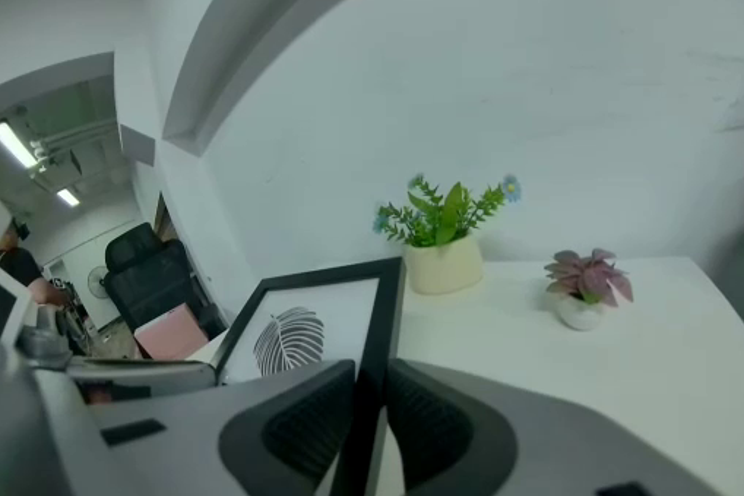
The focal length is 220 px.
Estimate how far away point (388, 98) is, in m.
0.358
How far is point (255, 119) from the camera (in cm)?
57.0
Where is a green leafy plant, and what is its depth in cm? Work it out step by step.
Location: (436, 218)
Edges: (379, 210), (496, 210)
Size in pixels = 496 − 379 = 117 px
True size ≈ 18.6 cm
Depth = focal length × true size / size in pixels = 220 × 18.6 / 117 = 35.0 cm
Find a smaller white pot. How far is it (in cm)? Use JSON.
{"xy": [569, 309], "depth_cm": 17.7}
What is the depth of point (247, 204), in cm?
78.7
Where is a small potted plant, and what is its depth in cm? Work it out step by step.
Location: (442, 252)
Edges: (447, 193), (447, 291)
Size in pixels = 291 − 193 = 98 px
True size ≈ 14.8 cm
Depth = focal length × true size / size in pixels = 220 × 14.8 / 98 = 33.2 cm
